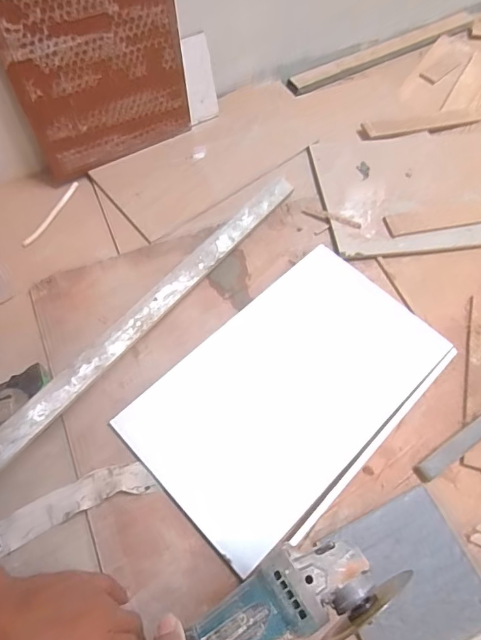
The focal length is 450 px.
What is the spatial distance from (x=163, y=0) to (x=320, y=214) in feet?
1.194

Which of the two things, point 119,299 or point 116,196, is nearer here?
point 119,299

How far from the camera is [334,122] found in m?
0.804

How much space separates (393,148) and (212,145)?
311 millimetres

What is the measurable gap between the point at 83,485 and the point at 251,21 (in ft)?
2.603

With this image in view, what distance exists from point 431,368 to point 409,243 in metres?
0.202

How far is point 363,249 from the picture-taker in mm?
674

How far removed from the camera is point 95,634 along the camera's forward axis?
32.8cm

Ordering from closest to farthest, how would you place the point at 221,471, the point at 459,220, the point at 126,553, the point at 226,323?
the point at 126,553 → the point at 221,471 → the point at 226,323 → the point at 459,220

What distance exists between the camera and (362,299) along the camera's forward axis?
63.9 cm

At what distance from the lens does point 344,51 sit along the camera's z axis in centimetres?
91.6

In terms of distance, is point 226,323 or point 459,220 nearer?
point 226,323

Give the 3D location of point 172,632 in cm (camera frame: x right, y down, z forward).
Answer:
(-5.3, 24.5, 34.7)

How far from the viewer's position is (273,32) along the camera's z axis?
82.1 cm

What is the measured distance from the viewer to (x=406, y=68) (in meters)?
0.927

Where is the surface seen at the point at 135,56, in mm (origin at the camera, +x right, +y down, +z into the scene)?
(-149, -377, 650)

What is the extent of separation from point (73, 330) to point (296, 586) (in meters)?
0.431

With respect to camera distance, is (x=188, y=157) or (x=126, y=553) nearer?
(x=126, y=553)

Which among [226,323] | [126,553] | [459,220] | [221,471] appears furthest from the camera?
[459,220]

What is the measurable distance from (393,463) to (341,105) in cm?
64.5

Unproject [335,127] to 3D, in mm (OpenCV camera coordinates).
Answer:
(169, -339, 798)

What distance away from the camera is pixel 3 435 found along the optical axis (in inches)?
19.72

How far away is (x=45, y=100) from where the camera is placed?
631mm
